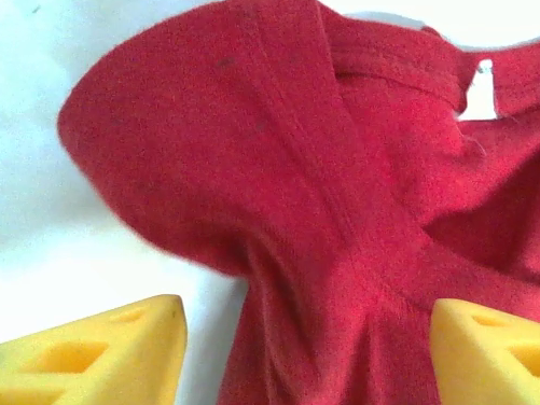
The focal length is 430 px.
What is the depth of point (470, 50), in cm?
16.9
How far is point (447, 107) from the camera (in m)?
0.157
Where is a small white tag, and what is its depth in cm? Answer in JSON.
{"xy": [480, 96], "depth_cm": 16.8}
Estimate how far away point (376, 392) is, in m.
0.133
